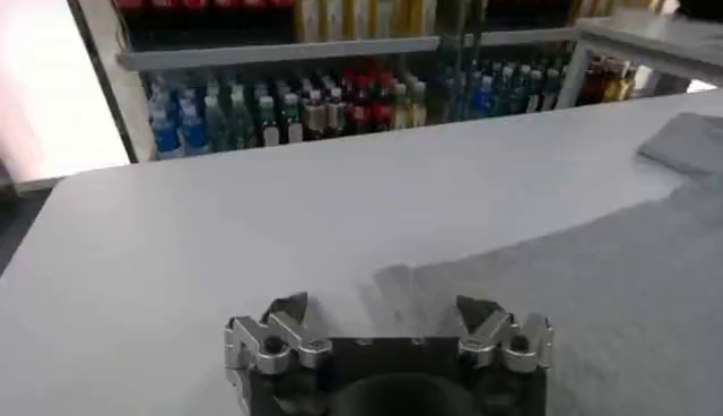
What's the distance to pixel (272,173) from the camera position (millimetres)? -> 355 millimetres
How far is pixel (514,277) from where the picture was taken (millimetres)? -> 253 millimetres
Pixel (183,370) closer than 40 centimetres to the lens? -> Yes
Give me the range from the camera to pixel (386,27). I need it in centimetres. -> 108.5 centimetres
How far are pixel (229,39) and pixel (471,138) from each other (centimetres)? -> 80.8 centimetres
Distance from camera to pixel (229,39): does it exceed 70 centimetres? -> Yes
